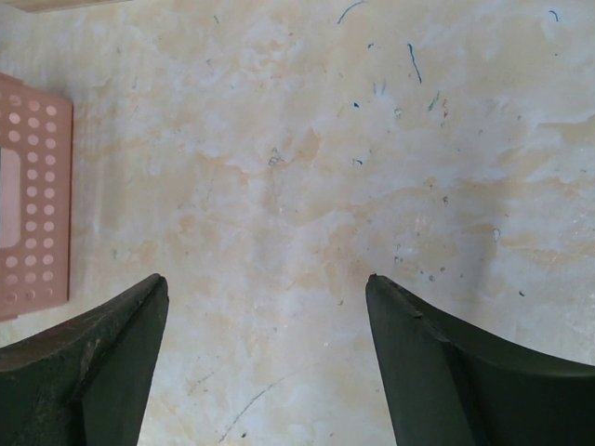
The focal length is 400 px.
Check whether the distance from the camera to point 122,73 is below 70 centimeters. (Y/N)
Y

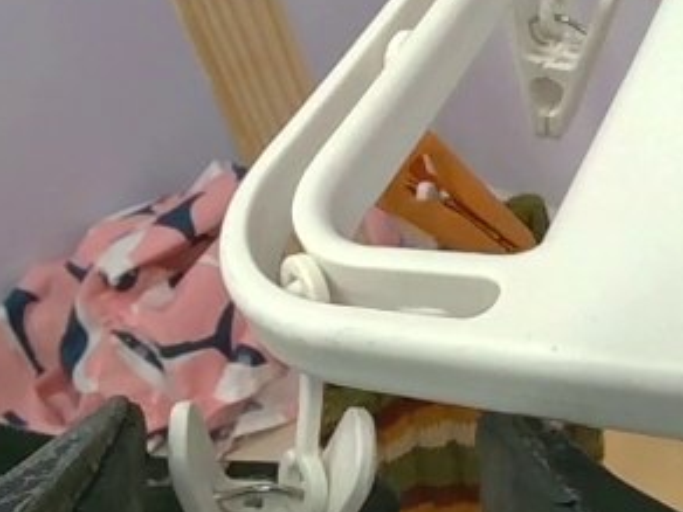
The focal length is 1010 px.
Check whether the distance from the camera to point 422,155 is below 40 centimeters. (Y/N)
Y

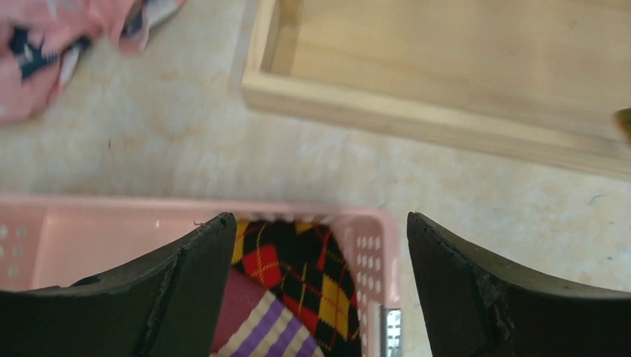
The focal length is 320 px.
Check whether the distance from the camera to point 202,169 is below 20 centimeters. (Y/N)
N

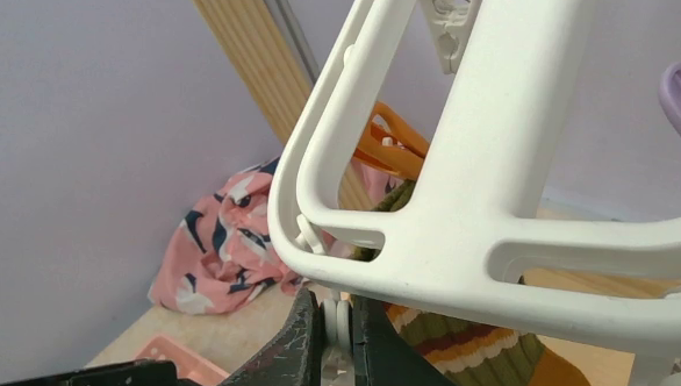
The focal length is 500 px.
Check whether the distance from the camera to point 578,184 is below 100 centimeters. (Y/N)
Y

